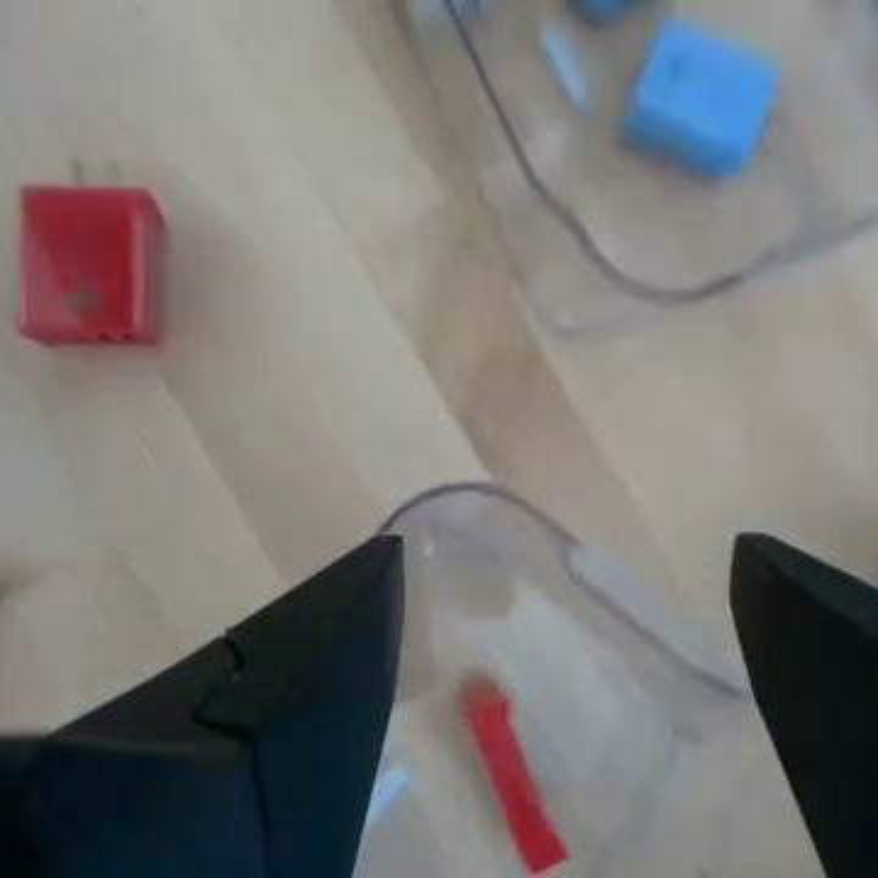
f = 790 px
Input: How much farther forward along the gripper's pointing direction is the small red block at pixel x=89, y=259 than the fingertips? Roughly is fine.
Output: 8 in
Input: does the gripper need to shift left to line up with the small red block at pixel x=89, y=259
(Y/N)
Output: Y
